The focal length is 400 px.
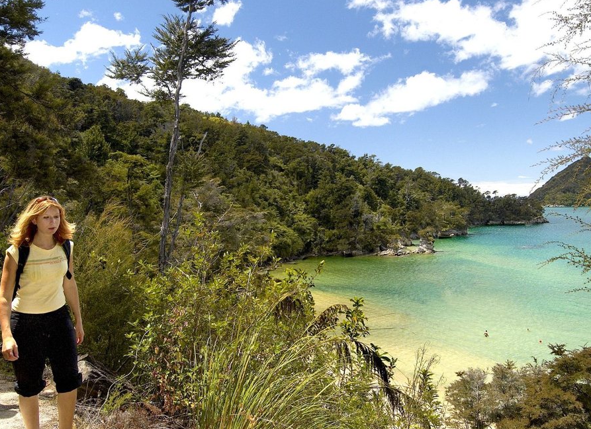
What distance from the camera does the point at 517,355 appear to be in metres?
18.8

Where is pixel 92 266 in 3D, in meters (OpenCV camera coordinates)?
(-2.23, 0.57, 4.38)

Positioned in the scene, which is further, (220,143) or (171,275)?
(220,143)

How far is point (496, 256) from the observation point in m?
56.9

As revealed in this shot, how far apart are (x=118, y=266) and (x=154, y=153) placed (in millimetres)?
24680

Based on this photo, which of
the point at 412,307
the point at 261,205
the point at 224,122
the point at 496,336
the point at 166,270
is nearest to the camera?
the point at 166,270

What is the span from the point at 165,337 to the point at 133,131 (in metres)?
38.1

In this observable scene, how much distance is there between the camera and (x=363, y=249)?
193ft

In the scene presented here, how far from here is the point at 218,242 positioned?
3.78 metres

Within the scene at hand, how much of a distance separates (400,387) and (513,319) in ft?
86.2

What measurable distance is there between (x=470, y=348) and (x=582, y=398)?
1088cm

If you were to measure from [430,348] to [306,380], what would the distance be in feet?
60.4

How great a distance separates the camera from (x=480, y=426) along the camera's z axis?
33.0ft

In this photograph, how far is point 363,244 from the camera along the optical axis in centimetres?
5870

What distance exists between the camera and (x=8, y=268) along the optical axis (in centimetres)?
227

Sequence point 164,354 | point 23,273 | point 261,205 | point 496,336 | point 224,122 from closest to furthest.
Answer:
point 23,273
point 164,354
point 496,336
point 261,205
point 224,122

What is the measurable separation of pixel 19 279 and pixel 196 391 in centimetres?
133

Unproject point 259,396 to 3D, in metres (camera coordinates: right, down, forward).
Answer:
(-0.23, 1.15, 2.56)

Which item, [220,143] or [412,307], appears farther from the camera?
[220,143]

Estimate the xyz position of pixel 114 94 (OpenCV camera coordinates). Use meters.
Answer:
(-24.83, -16.43, 54.46)

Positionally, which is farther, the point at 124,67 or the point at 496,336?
the point at 496,336

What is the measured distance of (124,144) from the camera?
117 feet

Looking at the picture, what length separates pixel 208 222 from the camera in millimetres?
4219
